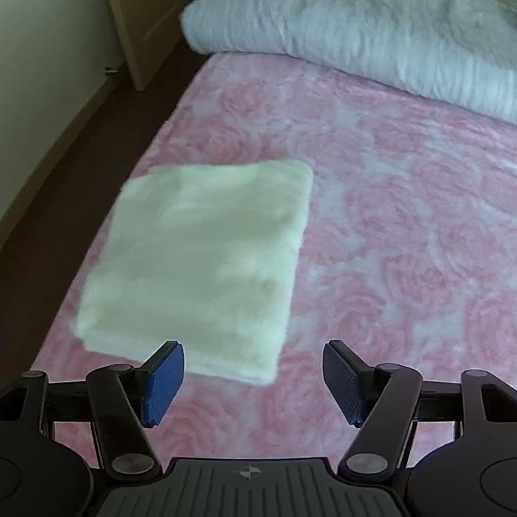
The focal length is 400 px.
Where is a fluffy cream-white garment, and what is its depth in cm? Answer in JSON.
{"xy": [198, 260], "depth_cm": 43.1}
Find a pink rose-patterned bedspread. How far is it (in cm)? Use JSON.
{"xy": [462, 238], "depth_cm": 49.1}
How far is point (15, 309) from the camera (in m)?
1.165
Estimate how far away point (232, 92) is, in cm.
67.6
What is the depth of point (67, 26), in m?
1.363
